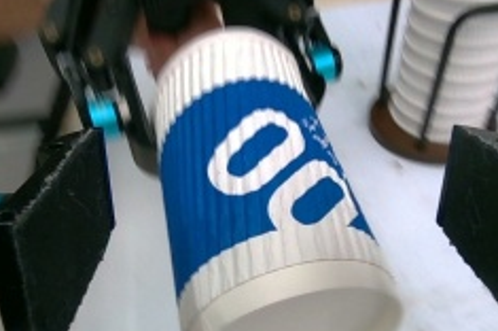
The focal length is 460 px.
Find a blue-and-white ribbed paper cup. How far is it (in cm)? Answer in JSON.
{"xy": [291, 308], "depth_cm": 10.0}
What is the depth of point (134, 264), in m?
0.313
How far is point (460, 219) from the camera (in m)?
0.101
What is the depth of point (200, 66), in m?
0.146
